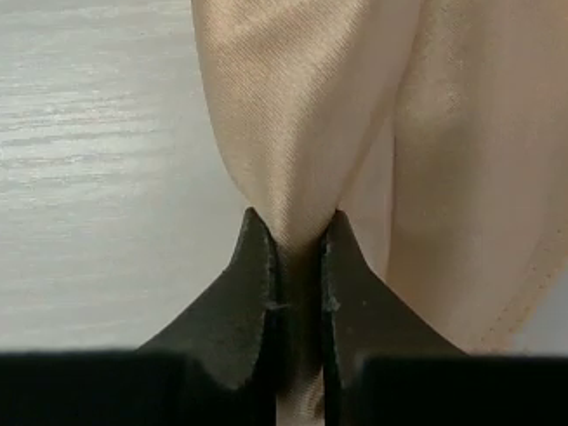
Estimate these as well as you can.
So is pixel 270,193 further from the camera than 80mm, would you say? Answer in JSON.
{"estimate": true}

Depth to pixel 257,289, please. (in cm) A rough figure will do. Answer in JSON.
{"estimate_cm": 11}

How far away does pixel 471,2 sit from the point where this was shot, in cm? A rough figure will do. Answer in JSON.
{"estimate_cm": 15}

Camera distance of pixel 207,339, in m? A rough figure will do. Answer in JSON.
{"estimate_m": 0.09}

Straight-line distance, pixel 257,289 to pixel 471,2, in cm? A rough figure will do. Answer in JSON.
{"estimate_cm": 9}

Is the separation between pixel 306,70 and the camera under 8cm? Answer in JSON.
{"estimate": false}

